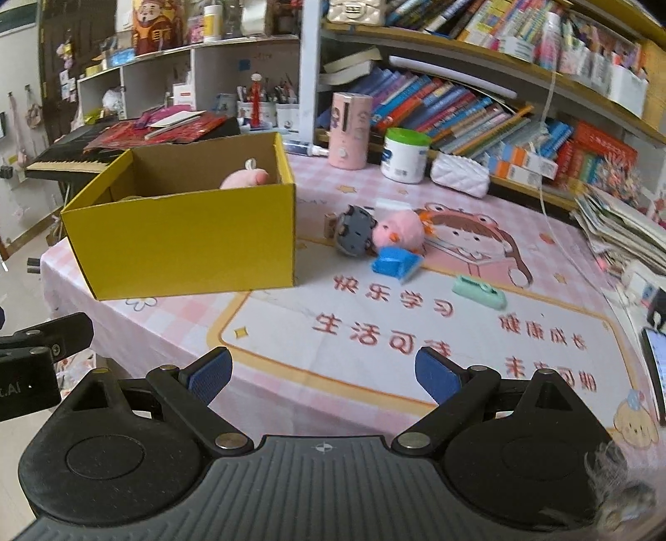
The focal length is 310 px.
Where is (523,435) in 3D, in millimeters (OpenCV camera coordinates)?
(44, 35, 51)

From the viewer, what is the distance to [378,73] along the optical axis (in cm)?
64.0

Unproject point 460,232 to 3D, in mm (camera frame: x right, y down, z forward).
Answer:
(225, -71, 467)

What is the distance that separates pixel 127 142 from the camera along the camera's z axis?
2.074 feet

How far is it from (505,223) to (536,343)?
1.008ft

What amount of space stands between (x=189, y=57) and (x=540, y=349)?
1.414 metres

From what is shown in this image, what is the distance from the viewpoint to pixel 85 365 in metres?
0.921

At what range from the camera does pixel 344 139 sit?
1.979ft

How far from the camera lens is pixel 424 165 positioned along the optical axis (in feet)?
1.965

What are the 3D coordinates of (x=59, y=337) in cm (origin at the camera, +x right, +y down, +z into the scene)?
(-12.0, 2.8, 10.2)

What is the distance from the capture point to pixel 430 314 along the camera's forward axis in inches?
12.54

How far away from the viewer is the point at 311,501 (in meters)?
0.041

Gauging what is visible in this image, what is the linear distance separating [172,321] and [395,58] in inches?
27.03

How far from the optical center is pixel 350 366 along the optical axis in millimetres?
264

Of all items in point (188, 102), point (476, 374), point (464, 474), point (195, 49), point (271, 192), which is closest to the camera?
point (464, 474)

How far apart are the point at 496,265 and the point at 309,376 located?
1.052 feet

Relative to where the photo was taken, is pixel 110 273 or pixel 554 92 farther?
pixel 554 92

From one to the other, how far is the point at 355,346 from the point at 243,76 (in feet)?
3.548

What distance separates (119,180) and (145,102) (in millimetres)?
958

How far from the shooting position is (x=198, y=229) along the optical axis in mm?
269

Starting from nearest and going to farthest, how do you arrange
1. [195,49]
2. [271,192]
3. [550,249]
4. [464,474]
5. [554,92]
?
1. [464,474]
2. [271,192]
3. [550,249]
4. [554,92]
5. [195,49]

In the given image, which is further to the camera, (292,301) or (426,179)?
(426,179)

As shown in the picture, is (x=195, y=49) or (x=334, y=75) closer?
(x=334, y=75)
